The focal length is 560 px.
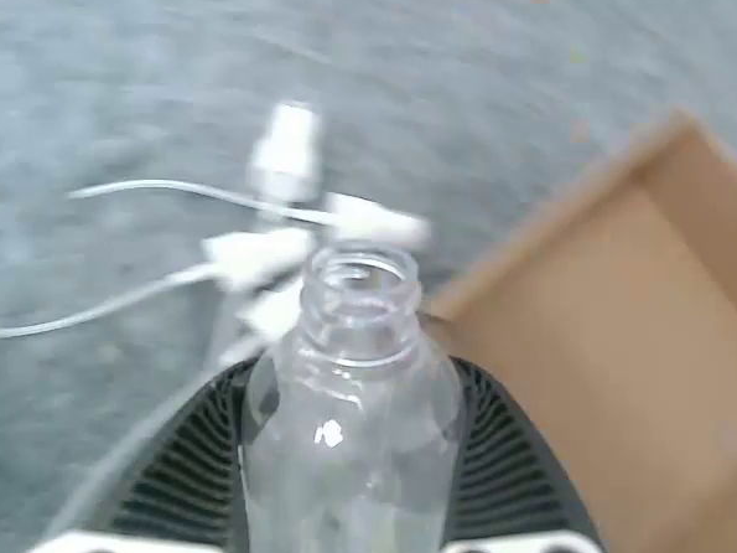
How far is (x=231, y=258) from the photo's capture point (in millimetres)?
263

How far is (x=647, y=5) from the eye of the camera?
0.358 metres

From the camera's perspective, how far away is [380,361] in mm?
113

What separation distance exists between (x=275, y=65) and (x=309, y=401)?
234 mm

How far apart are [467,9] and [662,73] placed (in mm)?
127

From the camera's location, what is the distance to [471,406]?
11.3 centimetres

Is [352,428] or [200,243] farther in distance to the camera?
[200,243]

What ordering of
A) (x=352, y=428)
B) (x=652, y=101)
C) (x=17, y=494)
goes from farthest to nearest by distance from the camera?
(x=652, y=101) → (x=17, y=494) → (x=352, y=428)

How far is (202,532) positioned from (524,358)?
233 mm

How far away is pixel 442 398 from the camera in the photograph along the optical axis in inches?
4.60

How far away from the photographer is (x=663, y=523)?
0.910 feet

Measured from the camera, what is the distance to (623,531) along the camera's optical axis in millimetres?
275

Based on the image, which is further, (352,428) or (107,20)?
(107,20)

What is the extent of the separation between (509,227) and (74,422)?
0.230 metres

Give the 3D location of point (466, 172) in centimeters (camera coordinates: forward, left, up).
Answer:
(30.4, -5.3, 5.6)

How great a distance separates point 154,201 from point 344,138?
0.331 feet

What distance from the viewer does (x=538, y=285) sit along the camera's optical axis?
0.976ft

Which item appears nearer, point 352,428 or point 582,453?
point 352,428

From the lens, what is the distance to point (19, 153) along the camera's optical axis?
269 mm

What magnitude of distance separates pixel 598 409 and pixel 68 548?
271 millimetres

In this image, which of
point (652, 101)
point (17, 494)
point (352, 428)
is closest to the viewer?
point (352, 428)

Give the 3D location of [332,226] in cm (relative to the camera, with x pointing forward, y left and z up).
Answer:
(27.9, 1.8, 2.5)

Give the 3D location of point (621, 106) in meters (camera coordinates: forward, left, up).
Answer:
(0.331, -0.150, 0.101)
